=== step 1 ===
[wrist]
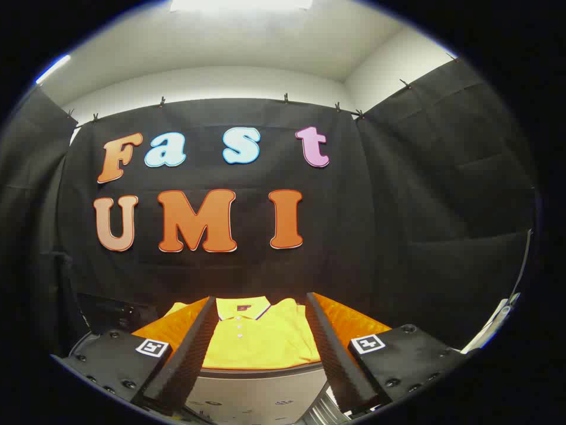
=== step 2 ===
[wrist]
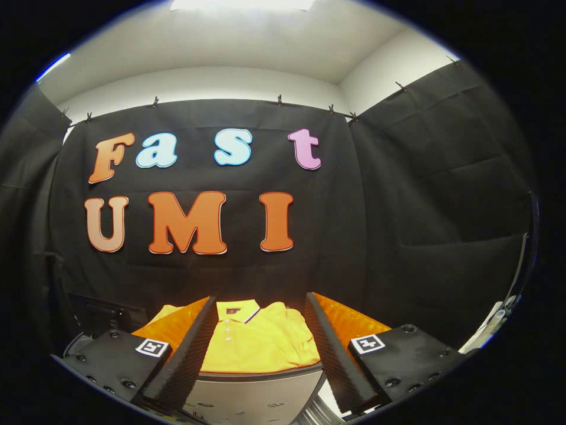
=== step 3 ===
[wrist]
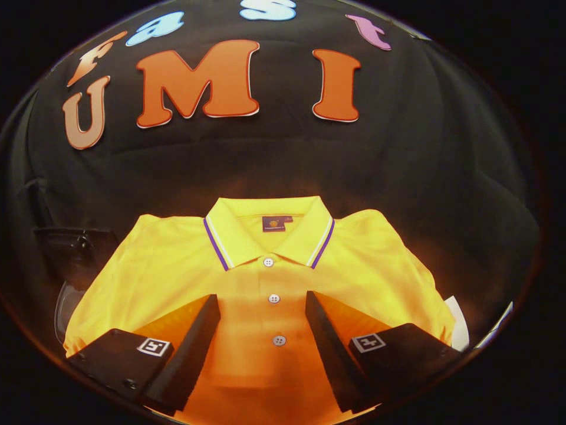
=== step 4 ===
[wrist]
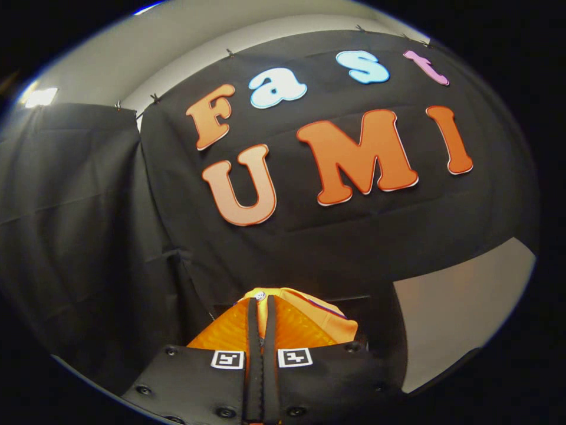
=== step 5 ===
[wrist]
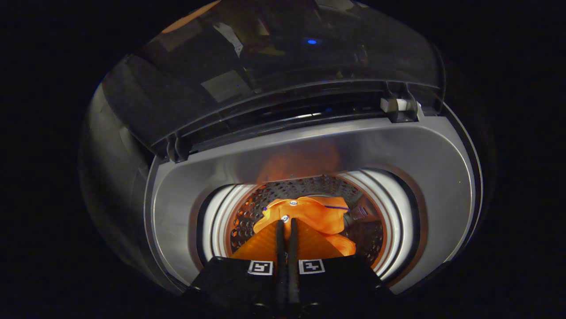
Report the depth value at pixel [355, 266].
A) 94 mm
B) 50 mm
B
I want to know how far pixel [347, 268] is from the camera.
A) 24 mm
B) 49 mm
B
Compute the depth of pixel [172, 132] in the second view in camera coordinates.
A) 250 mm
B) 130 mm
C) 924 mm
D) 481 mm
C
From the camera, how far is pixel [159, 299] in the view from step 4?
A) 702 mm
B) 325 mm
A
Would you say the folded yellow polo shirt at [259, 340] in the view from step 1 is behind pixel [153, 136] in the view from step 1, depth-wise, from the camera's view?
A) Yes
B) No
B
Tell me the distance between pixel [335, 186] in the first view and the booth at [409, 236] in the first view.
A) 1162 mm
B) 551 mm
B
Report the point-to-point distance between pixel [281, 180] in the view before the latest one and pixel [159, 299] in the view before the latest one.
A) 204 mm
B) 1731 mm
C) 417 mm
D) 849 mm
D
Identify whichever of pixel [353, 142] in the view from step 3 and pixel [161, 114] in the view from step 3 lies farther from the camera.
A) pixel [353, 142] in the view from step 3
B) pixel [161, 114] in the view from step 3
A
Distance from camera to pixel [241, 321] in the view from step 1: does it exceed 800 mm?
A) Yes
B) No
B
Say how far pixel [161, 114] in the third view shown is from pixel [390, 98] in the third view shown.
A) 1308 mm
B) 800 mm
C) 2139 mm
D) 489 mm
B
